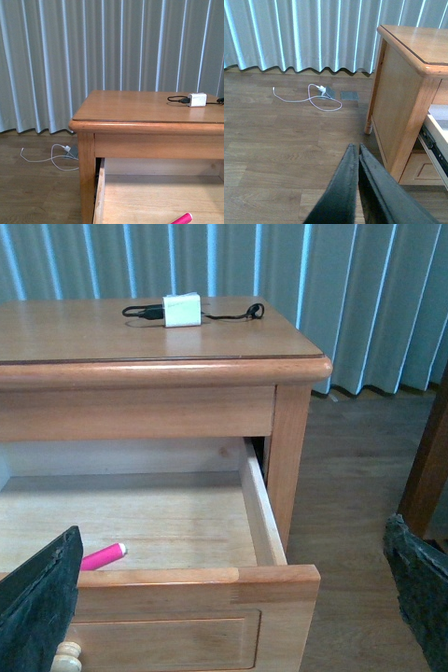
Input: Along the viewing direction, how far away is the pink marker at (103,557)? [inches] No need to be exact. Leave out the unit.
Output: 15
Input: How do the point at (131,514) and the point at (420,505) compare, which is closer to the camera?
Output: point at (131,514)
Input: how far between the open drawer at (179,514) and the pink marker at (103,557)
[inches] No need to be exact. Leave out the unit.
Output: 4
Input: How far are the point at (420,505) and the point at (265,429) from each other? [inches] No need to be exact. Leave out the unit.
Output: 19
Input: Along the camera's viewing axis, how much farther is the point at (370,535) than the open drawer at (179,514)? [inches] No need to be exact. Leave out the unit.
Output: 16
